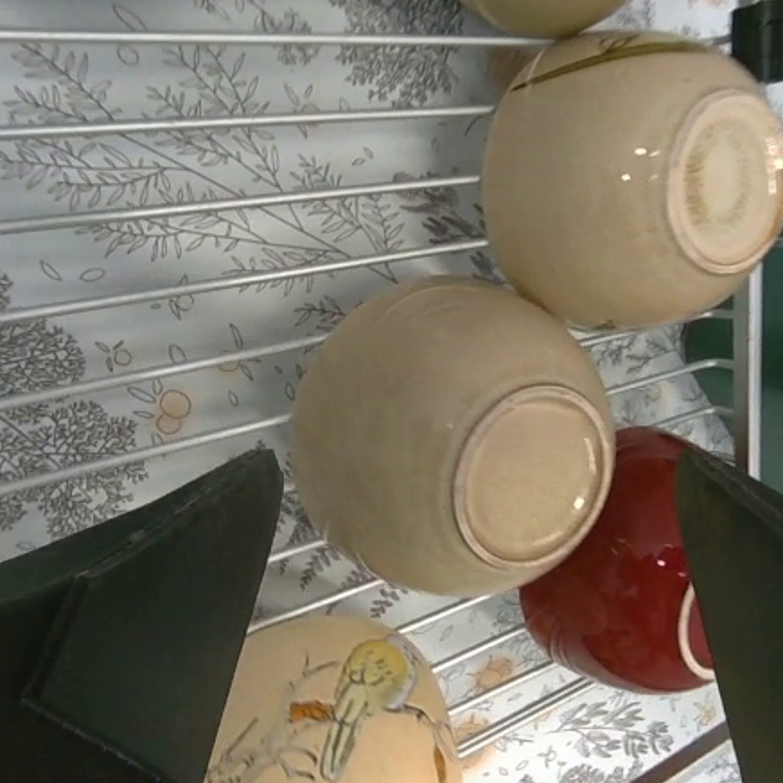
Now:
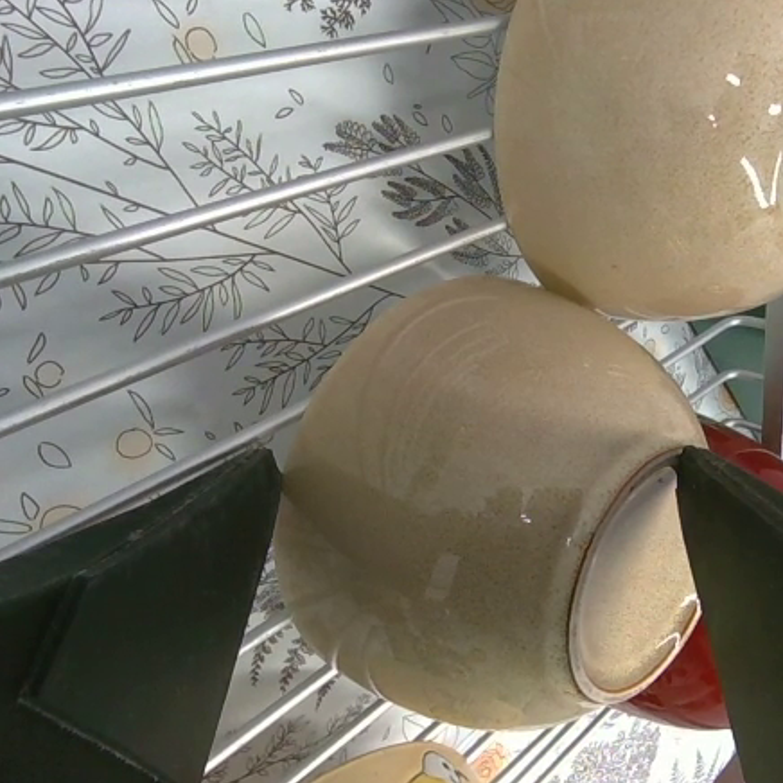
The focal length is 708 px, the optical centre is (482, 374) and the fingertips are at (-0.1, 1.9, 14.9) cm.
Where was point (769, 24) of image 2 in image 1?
[645, 107]
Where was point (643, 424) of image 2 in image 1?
[532, 363]
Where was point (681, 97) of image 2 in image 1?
[586, 150]
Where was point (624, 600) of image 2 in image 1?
[513, 493]
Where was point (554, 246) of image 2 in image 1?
[515, 255]
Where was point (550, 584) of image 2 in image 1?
[444, 455]
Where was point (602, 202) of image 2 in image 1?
[541, 222]
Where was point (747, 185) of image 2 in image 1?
[631, 210]
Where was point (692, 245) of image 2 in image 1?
[598, 252]
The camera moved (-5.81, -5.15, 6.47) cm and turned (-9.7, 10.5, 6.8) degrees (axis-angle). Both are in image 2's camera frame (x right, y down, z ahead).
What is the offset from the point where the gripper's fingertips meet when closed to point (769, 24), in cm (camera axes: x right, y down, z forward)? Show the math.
Same point in image 1: (645, 107)
Lens distortion: small
With the camera's turn undone = (645, 107) rotated by (9.7, -10.5, -6.8) degrees = (479, -44)
Shift in x = 479 - 769 = -290 px
Pixels from centre = 479 - 482 = -3 px
Depth = (focal length · move right - pixels from centre · move ahead) / shift = (708 · (-5.81) - (-3) · 6.47) / (-290) = (-4113.48 - (-19.41)) / (-290) = -4094.07 / (-290) = 14.1 cm
Right of the camera ≈ 5.8 cm
Down from the camera ≈ -7.1 cm
From the fingertips = (right, down, depth) - fingertips = (5.8, -7.1, 14.1) - (-0.1, 1.9, 14.9) = (5.9, -9.0, -0.8) cm
Between the fingers? no
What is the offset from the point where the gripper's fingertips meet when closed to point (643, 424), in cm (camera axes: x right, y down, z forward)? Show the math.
Same point in image 1: (532, 363)
Lens distortion: small
With the camera's turn undone = (532, 363) rotated by (9.7, -10.5, -6.8) degrees = (393, 243)
Shift in x = 393 - 643 = -250 px
Pixels from centre = 393 - 482 = -89 px
Depth = (focal length · move right - pixels from centre · move ahead) / shift = (708 · (-5.81) - (-89) · 6.47) / (-250) = (-4113.48 - (-575.83)) / (-250) = -3537.65 / (-250) = 14.2 cm
Right of the camera = (x - centre x) · depth / focal length = (643 - 482) · 14.2 / 708 = 3.2 cm
Down from the camera = (y - centre y) · depth / focal length = (424 - 374) · 14.2 / 708 = 1.0 cm
From the fingertips = (right, down, depth) - fingertips = (3.2, 1.0, 14.2) - (-0.1, 1.9, 14.9) = (3.3, -0.9, -0.7) cm
Between the fingers? maybe
